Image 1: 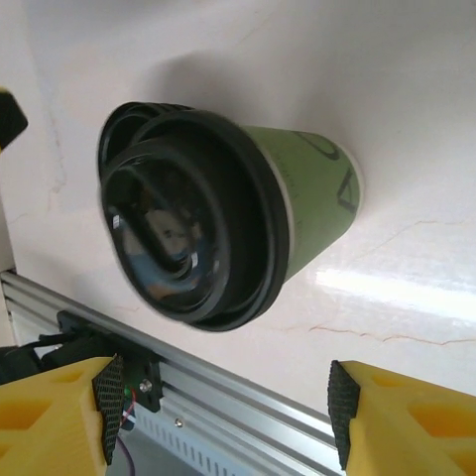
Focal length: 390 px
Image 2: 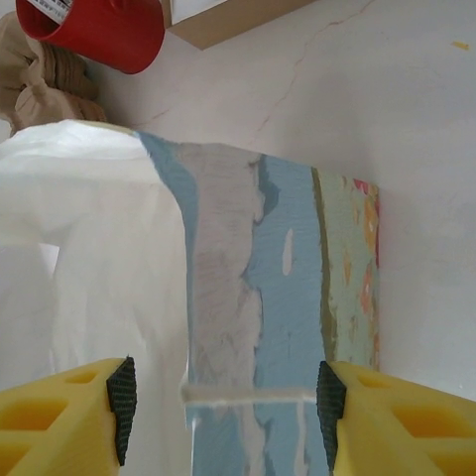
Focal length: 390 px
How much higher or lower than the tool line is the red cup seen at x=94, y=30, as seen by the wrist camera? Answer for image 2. 0.084 meters up.
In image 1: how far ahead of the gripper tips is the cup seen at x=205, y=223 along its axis 0.052 meters.
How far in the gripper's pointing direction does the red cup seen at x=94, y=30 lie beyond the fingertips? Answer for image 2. 0.347 meters.
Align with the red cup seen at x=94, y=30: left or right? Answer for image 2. Left.
